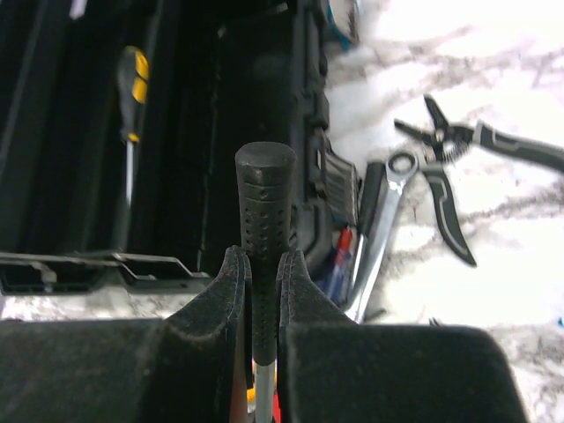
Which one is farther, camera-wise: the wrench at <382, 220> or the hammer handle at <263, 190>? The wrench.
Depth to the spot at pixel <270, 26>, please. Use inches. 19.2 inches.
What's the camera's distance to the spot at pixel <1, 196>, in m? 0.297 metres.
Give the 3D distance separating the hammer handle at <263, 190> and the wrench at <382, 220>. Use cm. 24.7 centimetres.
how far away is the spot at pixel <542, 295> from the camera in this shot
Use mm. 274 millimetres.
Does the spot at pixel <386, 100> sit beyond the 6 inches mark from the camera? Yes.
